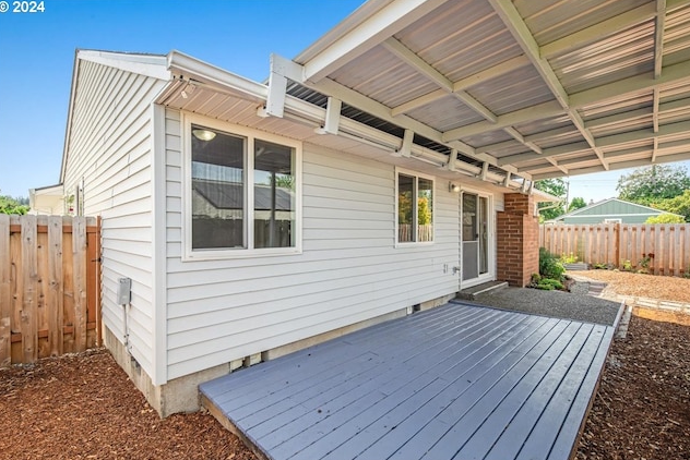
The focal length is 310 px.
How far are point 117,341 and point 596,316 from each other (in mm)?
7195

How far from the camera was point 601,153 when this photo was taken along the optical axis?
4955 millimetres

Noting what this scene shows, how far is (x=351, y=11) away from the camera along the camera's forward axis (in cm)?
210

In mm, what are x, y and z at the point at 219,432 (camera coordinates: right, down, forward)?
(-1011, 1634, 2515)

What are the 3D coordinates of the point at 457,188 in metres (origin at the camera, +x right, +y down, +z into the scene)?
(2.39, -0.89, 6.61)

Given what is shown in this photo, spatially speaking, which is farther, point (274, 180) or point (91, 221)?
point (91, 221)

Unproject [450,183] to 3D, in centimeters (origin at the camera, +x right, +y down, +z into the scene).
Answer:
(218, -96, 646)

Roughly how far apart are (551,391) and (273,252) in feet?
9.73

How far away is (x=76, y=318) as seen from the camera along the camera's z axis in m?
4.26

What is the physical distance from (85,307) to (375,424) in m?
4.36

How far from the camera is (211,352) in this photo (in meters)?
2.95

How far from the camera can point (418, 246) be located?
18.3ft

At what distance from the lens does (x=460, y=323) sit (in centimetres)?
492

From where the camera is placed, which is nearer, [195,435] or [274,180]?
[195,435]

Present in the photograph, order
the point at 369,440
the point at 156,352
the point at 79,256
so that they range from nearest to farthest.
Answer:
the point at 369,440 < the point at 156,352 < the point at 79,256

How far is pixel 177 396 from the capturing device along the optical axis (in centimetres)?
276

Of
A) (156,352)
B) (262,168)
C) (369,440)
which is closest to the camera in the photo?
(369,440)

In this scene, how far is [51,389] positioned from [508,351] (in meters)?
5.04

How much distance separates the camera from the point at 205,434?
249cm

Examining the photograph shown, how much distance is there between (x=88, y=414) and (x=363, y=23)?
13.0ft

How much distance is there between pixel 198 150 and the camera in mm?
2891

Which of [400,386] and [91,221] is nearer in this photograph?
[400,386]

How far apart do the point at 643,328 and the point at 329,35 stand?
21.8 ft
